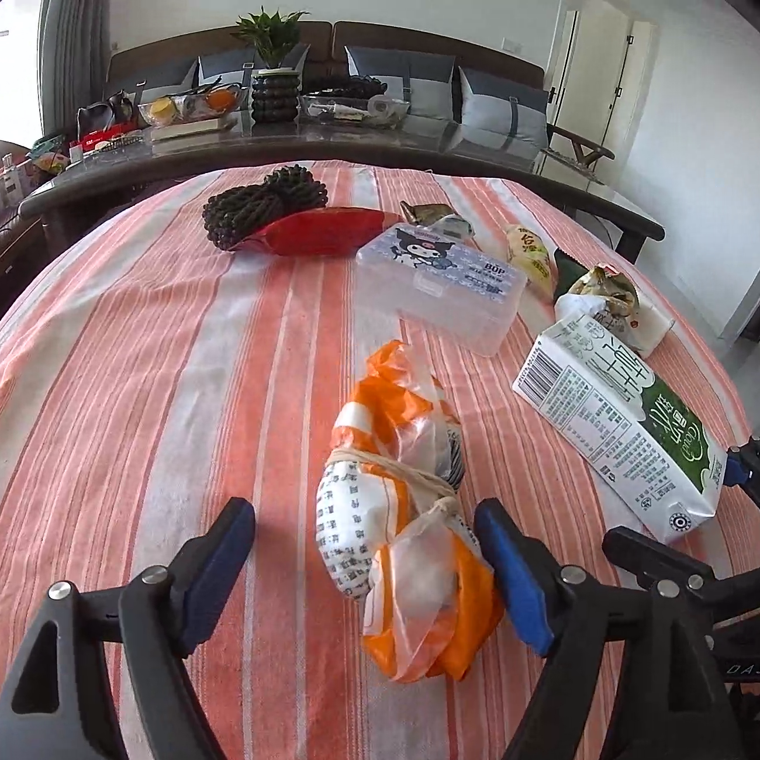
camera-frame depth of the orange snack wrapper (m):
0.083
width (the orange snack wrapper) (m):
0.041
